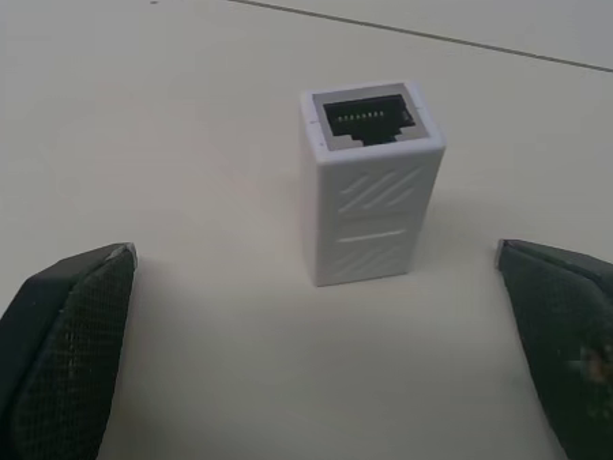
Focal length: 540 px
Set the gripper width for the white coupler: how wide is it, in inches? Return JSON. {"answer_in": 0.8}
